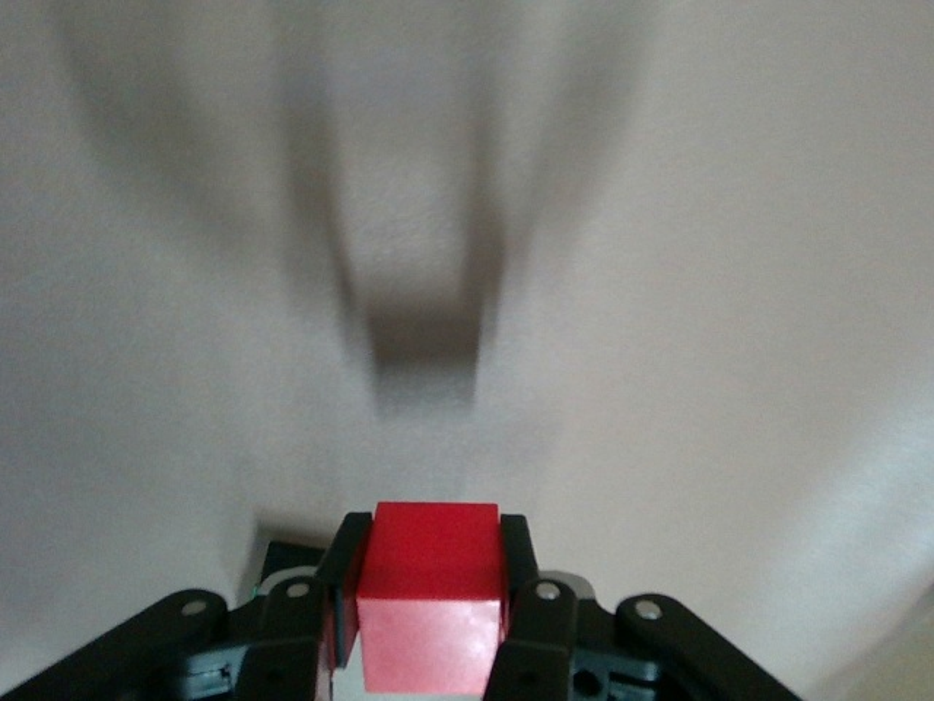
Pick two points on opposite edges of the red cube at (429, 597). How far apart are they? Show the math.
True span ≈ 3.1 cm
Endpoints: (358, 597), (502, 599)
Span in the image = √((502 − 358)² + (599 − 597)²) = 144 px
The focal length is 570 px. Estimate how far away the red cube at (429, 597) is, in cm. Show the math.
Depth = focal length × true span ÷ span in the image = 570 × 3.1 ÷ 144 = 12.3 cm
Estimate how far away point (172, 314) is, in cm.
17.7
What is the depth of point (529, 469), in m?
0.229
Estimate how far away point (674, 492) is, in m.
0.240
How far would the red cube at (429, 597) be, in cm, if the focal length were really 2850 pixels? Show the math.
Depth = focal length × true span ÷ span in the image = 2850 × 3.1 ÷ 144 = 61.4 cm
